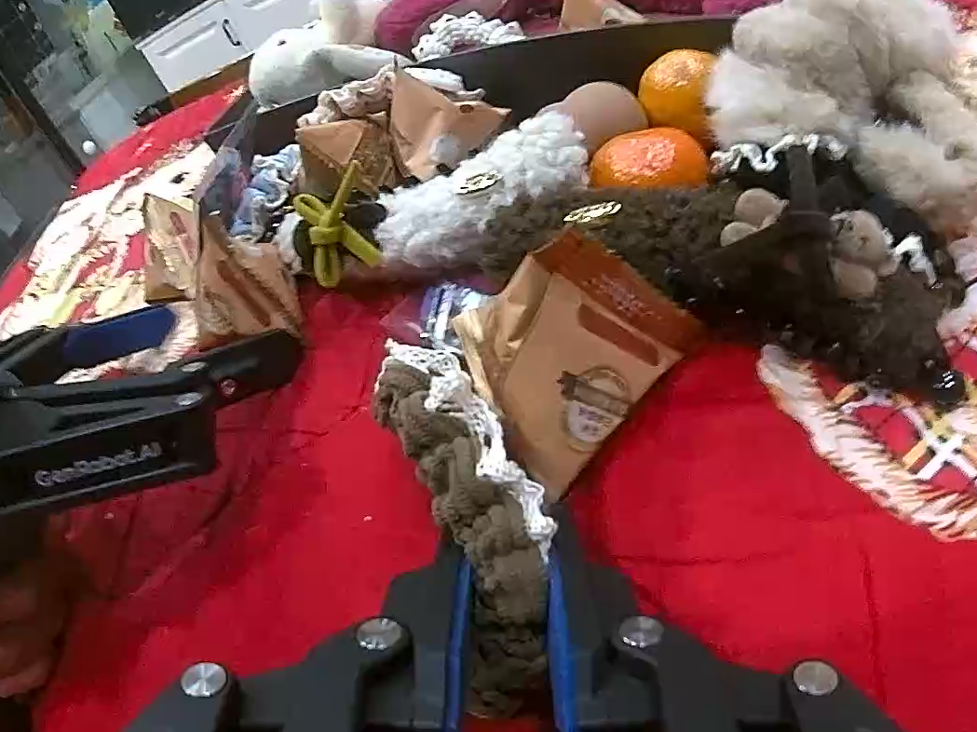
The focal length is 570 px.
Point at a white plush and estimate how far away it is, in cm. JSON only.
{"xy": [432, 227], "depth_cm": 17.0}
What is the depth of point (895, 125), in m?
0.119
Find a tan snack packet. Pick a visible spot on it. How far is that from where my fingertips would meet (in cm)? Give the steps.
Where the fingertips would meet: pixel (513, 531), depth ≈ 12.9 cm
Tan snack packet: pixel (577, 336), depth ≈ 11.9 cm
Forward = object depth - fingertip depth = 11.9 - 12.9 = -1.0 cm
Right of the fingertips ≈ 1.3 cm
Down from the fingertips ≈ -4.4 cm
Total distance = √(forward² + right² + down²) = √((-1.0)² + 1.3² + (-4.4)²) = 4.7 cm
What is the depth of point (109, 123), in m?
1.644
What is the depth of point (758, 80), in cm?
13.4
